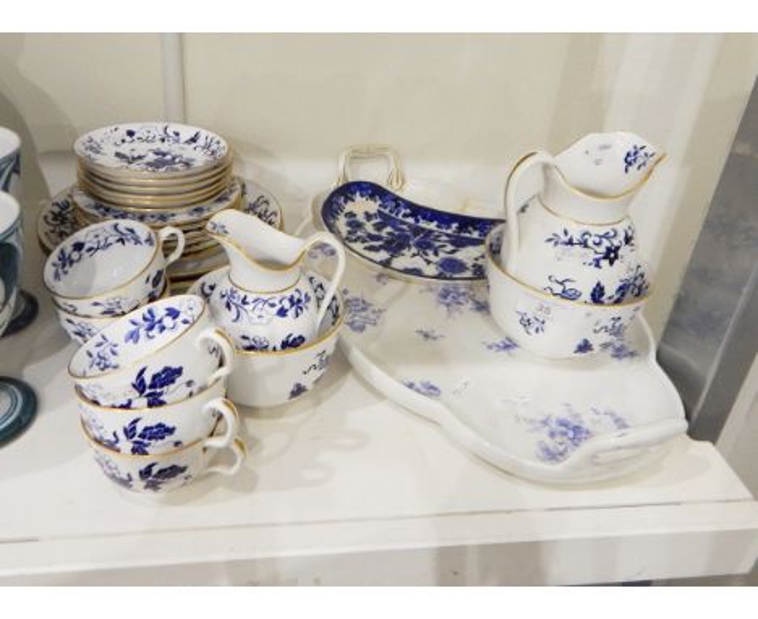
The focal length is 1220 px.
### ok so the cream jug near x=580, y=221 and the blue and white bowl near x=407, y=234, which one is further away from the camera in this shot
The blue and white bowl.

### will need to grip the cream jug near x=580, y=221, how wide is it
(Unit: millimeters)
122 millimeters.

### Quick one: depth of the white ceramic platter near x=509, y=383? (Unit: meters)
0.900 meters.

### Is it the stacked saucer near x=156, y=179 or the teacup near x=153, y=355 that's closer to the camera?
The teacup.

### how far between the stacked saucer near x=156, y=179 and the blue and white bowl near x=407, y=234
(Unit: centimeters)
22.9 centimeters.

